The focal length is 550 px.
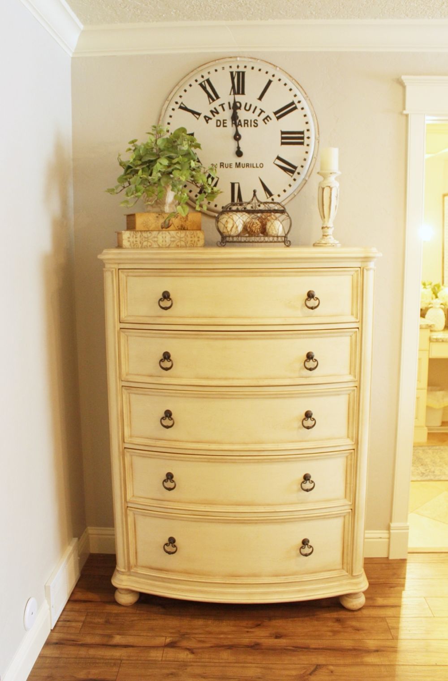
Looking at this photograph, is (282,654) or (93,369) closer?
(282,654)

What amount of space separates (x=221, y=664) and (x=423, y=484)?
6.53 ft

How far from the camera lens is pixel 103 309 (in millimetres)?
2512

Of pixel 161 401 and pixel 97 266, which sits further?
pixel 97 266

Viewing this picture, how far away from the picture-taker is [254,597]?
2146mm

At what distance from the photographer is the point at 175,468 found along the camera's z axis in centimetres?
212

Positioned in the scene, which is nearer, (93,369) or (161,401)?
(161,401)

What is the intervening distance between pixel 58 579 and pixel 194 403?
36.1 inches

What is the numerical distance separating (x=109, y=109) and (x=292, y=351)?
1328 millimetres

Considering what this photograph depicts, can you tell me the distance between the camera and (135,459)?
216cm

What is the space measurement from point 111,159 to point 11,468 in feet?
4.49

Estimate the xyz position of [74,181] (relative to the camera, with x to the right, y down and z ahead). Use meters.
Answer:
(-0.66, -0.70, 2.43)

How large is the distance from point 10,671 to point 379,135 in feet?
8.01

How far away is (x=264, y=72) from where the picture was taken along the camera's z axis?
2.32m

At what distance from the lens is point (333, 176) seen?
210cm

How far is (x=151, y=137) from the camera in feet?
7.77

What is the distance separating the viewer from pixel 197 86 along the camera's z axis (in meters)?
2.33

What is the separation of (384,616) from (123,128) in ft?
7.56

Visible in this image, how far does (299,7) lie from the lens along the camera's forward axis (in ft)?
7.02

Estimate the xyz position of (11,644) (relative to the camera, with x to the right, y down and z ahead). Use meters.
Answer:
(-0.69, 0.98, 1.79)

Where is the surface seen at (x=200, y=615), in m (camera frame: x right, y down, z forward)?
(-0.09, 1.10, 2.22)
